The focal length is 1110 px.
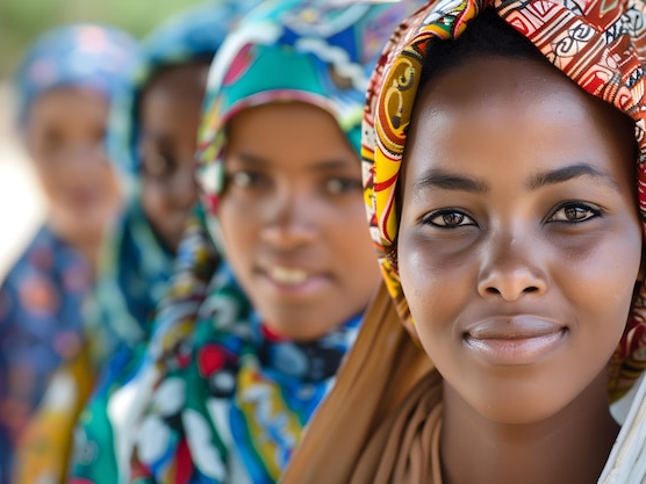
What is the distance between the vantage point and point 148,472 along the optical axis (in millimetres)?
2673

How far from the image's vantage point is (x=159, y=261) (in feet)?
12.2

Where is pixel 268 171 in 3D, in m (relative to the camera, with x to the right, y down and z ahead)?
(-0.13, -0.17, 2.64)

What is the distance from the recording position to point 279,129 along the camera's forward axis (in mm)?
2638

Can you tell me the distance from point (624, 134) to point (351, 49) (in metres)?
1.07

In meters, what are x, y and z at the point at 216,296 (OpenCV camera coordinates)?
(-0.29, 0.15, 3.02)

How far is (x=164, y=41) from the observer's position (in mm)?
3643

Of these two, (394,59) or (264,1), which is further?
(264,1)

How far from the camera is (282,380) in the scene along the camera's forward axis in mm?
2763

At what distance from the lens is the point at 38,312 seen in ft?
15.6

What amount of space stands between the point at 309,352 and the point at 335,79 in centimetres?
67

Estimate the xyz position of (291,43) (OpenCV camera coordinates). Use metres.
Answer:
(-0.08, -0.49, 2.72)

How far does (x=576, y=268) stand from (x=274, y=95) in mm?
1157

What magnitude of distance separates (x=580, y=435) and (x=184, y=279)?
157 cm

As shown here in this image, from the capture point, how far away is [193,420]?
107 inches

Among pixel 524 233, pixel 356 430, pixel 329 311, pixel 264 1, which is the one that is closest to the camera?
pixel 524 233

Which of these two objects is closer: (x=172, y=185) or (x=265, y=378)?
(x=265, y=378)

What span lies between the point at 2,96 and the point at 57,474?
11.4 m

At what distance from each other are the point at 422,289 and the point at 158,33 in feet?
7.75

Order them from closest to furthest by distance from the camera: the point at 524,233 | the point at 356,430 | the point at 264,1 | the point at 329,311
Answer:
the point at 524,233 → the point at 356,430 → the point at 329,311 → the point at 264,1

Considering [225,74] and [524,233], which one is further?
[225,74]

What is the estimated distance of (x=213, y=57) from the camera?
3.53 m

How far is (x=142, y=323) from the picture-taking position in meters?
3.75
